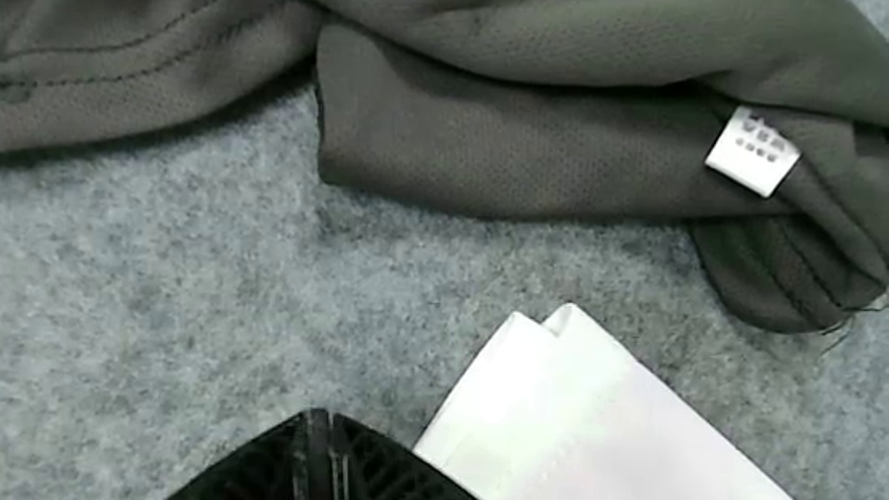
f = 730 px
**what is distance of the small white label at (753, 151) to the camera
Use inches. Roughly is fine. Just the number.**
6

